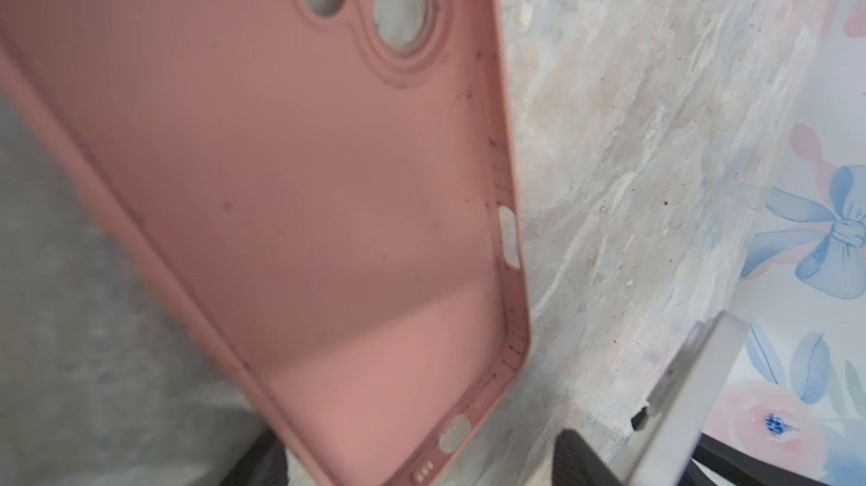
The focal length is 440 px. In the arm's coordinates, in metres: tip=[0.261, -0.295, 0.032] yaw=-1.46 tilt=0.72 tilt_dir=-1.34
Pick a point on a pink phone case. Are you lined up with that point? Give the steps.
Pink phone case: at (289, 162)
Where the gripper would land, going straight down: (356, 393)
Gap right in the image ≈ -0.012 m
Gap up in the image ≈ 0.059 m
Image right, in the arm's axes = (cos(yaw), sin(yaw)) = (cos(-1.46), sin(-1.46)) = (0.111, -0.994)
Image up, in the arm's axes = (-sin(yaw), cos(yaw)) = (0.994, 0.111)
Move = gap right × image right + gap up × image up = -0.012 × (0.111, -0.994) + 0.059 × (0.994, 0.111) = (0.057, 0.018) m
Target = tip + move = (0.261, -0.295) + (0.057, 0.018) = (0.318, -0.277) m
Length of the move = √(0.057² + 0.018²) = 0.060 m
Lined up (within 0.02 m)? 0.060 ≥ 0.02, so no
